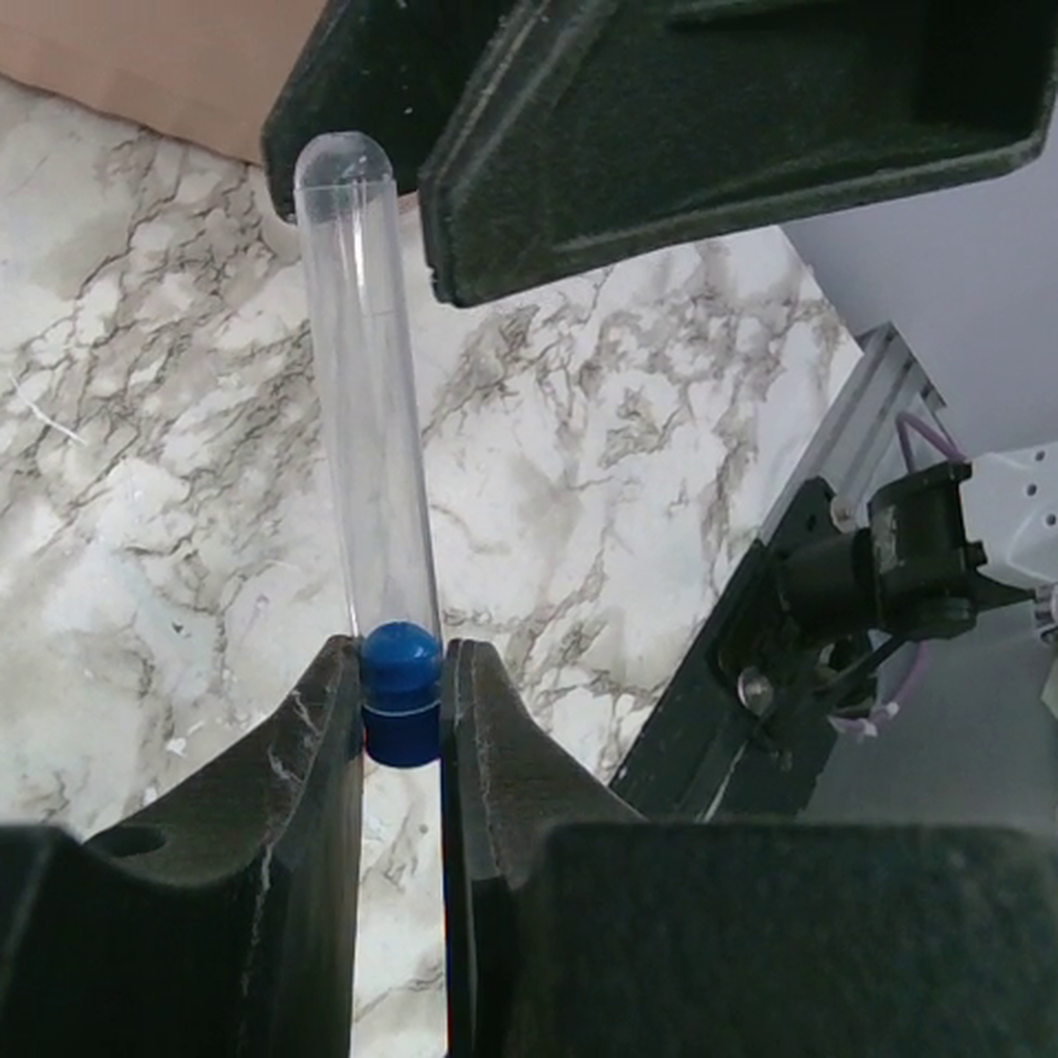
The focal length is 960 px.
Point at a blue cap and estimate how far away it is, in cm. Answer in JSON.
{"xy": [402, 655], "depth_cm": 12.8}
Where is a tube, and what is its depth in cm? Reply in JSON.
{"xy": [344, 175], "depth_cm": 11.2}
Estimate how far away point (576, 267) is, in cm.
11.0
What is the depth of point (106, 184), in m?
0.414
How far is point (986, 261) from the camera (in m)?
0.723
